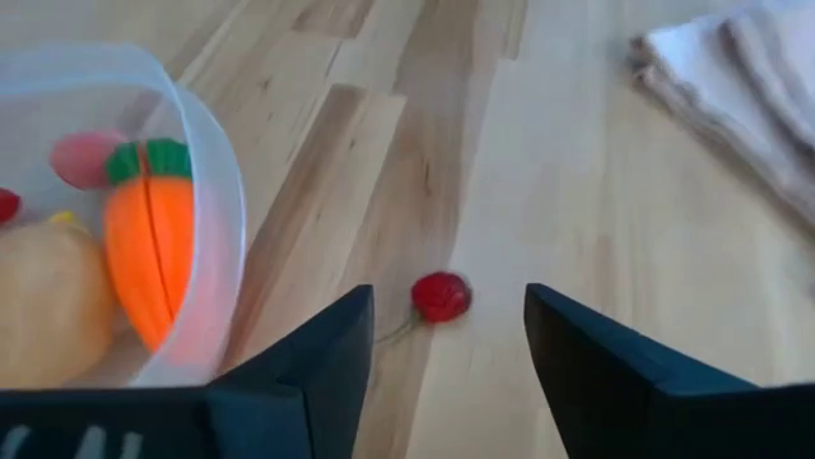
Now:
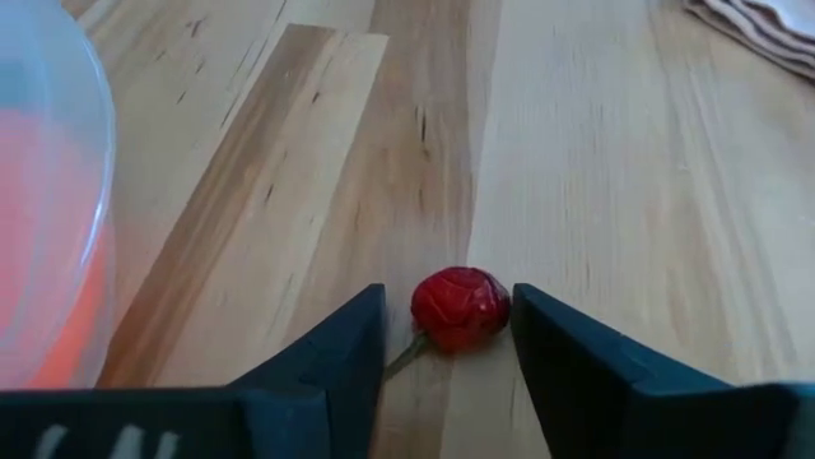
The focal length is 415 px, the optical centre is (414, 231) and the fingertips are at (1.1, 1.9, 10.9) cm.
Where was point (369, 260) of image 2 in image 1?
[385, 264]
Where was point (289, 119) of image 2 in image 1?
[334, 160]
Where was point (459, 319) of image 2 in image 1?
[440, 302]
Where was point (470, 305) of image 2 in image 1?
[448, 294]
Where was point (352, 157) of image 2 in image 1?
[376, 191]
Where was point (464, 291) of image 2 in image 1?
[444, 286]
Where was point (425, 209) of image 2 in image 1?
[425, 231]
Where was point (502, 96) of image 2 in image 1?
[486, 151]
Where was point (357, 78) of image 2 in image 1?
[381, 131]
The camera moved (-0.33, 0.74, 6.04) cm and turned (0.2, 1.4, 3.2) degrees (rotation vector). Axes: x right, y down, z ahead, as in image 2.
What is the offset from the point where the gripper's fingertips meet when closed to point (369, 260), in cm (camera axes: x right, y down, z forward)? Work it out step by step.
Match in image 1: (385, 264)
Lens distortion: small
Corrected for the turn = (385, 264) rotated by (-0.2, -1.4, -3.2) degrees = (377, 267)
Disparity in x = 377 - 369 = 8 px, too small to triangulate
Estimated depth: about 11.8 cm
Right of the camera = (x - centre x) * depth / focal length = (369 - 414) * 11.8 / 415 = -1.3 cm
Down from the camera = (y - centre y) * depth / focal length = (260 - 231) * 11.8 / 415 = 0.8 cm
From the fingertips = (right, down, depth) - fingertips = (-1.3, 0.8, 11.8) - (1.1, 1.9, 10.9) = (-2.4, -1.1, 0.9) cm
Between the fingers? maybe
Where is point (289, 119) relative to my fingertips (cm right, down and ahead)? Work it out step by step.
Match in image 1: (334, 160)
Lens distortion: small
Corrected for the turn = (334, 160) rotated by (-0.2, -1.4, -3.2) degrees = (320, 166)
Disparity in y = 166 - 119 = 47 px
Pixels from centre = 166 - 231 = -65 px
Depth = (focal length * move down - pixels from centre * move ahead) / disparity = (415 * 0.74 - (-65) * 6.04) / 47 = (307.1 - (-392.6)) / 47 = 699.7 / 47 = 14.9 cm
Right of the camera = (x - centre x) * depth / focal length = (289 - 414) * 14.9 / 415 = -4.5 cm
Down from the camera = (y - centre y) * depth / focal length = (119 - 231) * 14.9 / 415 = -4.0 cm
From the fingertips = (right, down, depth) - fingertips = (-4.5, -4.0, 14.9) - (1.1, 1.9, 10.9) = (-5.6, -5.9, 4.0) cm
Between the fingers? no
